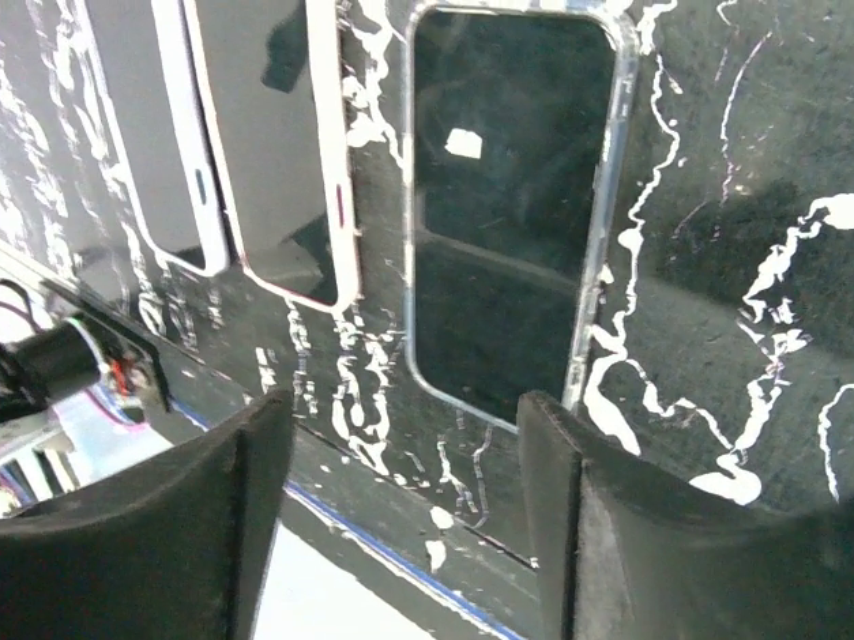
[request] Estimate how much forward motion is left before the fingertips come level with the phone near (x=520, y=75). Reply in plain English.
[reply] Counting only the direction the gripper points, the phone near (x=520, y=75) is ahead of the jaw tips by 0.093 meters.
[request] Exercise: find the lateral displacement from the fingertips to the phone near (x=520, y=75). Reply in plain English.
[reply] The TCP must translate sideways to align with the phone near (x=520, y=75), by 0.035 meters to the right.
